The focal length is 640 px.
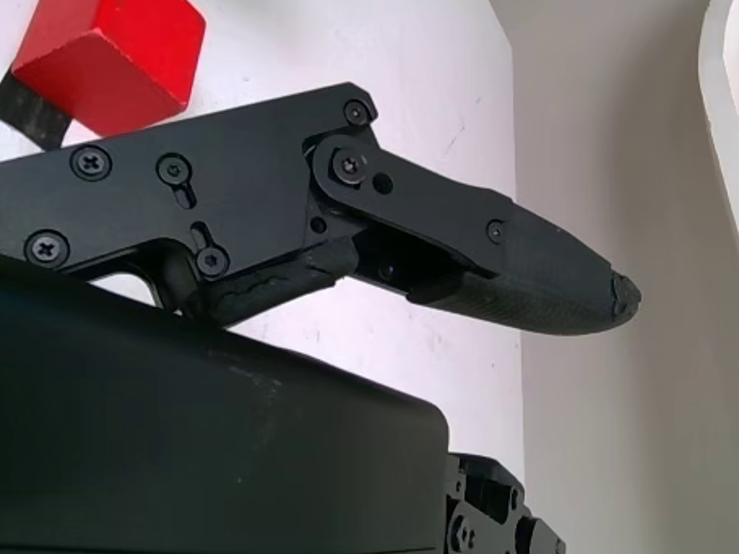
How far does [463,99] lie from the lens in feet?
2.276

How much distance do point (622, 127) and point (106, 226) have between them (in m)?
1.030

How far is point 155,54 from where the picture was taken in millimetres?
239

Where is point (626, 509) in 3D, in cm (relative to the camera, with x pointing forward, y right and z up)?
(75.8, 30.6, -27.7)

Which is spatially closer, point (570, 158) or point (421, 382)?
point (421, 382)

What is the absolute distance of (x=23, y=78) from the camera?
241 millimetres

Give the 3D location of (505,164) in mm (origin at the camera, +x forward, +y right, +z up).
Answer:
(793, 172, 141)

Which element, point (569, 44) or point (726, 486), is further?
point (569, 44)

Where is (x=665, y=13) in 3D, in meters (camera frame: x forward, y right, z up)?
(1.034, 0.498, 0.443)

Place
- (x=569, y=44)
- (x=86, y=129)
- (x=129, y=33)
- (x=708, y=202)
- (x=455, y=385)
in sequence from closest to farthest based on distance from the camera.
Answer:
1. (x=129, y=33)
2. (x=86, y=129)
3. (x=455, y=385)
4. (x=708, y=202)
5. (x=569, y=44)

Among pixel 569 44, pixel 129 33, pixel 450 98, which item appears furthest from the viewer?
pixel 569 44

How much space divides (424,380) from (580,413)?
0.430 m

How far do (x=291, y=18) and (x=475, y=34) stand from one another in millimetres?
425

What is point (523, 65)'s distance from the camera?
1.156m

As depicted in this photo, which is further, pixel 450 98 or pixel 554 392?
pixel 554 392

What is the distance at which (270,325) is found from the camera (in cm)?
34.4

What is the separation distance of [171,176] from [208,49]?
285 millimetres

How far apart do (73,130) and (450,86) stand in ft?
1.557

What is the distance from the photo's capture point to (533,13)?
1.204 meters

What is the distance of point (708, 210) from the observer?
33.50 inches

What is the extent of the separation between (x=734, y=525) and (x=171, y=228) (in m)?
0.790

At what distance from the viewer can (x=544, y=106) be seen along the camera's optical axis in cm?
108.9

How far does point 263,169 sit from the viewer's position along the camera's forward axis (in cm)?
8.9
